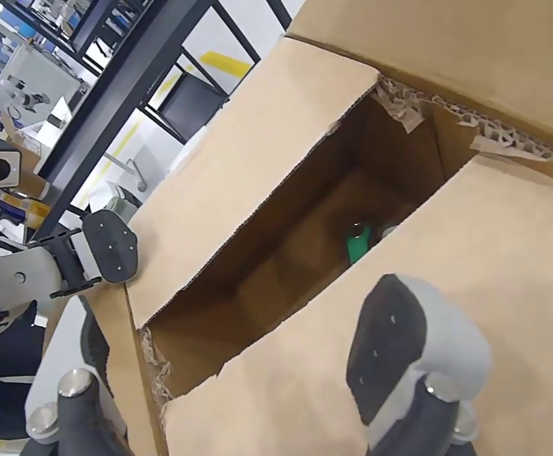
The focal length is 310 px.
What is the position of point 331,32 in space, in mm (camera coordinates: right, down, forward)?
(37, -132, 225)

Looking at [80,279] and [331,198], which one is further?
[331,198]

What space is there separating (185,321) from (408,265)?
0.198 meters

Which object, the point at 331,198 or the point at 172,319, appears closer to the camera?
the point at 172,319

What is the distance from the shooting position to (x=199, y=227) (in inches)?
8.86

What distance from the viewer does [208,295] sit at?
33.0 cm

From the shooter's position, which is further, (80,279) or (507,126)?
(80,279)

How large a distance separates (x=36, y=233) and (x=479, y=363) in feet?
2.554

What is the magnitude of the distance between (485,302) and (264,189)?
5.15 inches

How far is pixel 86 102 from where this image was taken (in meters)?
0.788

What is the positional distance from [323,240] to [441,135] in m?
0.185

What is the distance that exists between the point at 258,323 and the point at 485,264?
0.261 meters

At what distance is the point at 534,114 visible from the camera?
125 millimetres

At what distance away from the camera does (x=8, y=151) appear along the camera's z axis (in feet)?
0.773

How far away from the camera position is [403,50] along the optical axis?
17.8cm

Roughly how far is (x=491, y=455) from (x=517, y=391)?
0.89 inches

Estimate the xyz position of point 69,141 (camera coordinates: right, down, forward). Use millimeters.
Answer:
(-527, -216, 776)

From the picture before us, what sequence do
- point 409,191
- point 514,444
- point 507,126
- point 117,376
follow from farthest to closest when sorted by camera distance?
point 409,191, point 117,376, point 507,126, point 514,444

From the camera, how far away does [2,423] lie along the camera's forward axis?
61.8 centimetres

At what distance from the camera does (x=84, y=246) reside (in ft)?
0.783

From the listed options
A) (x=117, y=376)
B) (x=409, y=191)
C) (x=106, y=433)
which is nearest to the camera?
(x=106, y=433)

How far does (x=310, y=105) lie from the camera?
21.2 cm

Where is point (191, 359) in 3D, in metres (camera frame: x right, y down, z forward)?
(-0.067, 0.104, 0.231)
